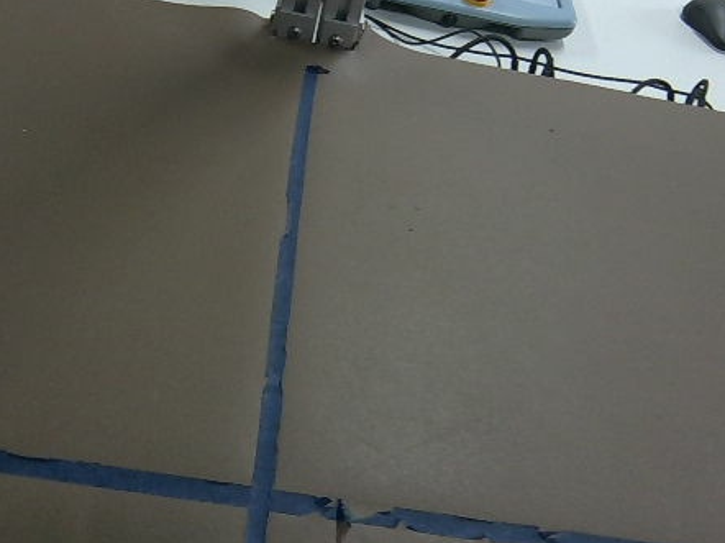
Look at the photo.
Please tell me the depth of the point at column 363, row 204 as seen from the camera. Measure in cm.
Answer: Maybe 47.9 cm.
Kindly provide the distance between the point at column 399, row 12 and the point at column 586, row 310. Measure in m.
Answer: approx 0.529 m
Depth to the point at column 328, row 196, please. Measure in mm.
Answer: It's about 478 mm away.
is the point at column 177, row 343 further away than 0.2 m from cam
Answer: yes
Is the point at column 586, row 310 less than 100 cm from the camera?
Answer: yes
